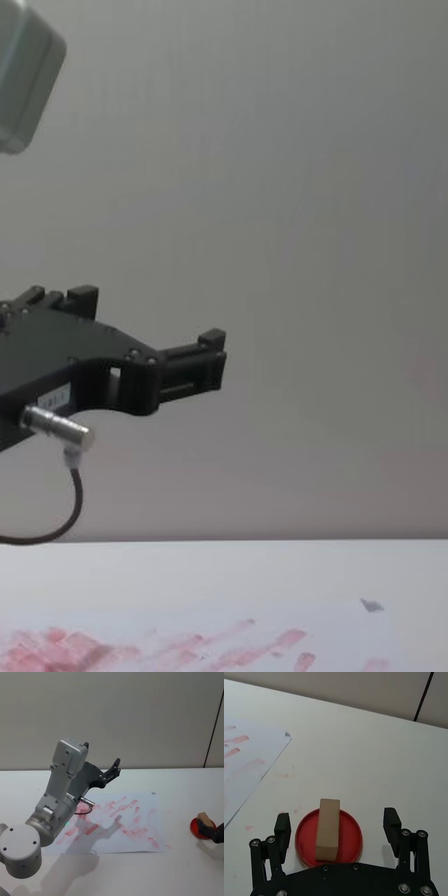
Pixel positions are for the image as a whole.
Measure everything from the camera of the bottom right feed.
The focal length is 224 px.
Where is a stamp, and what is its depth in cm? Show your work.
Location: (328, 829)
Edges: (317, 829), (338, 830)
Apparent size = √((338 − 317)² + (830 − 829)²) = 21 px
Real size ≈ 1.8 cm
Distance = focal length × real size ÷ apparent size = 224 × 1.8 ÷ 21 = 19.2 cm
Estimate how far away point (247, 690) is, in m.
0.418
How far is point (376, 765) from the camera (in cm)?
30.7
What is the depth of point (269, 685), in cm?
43.6
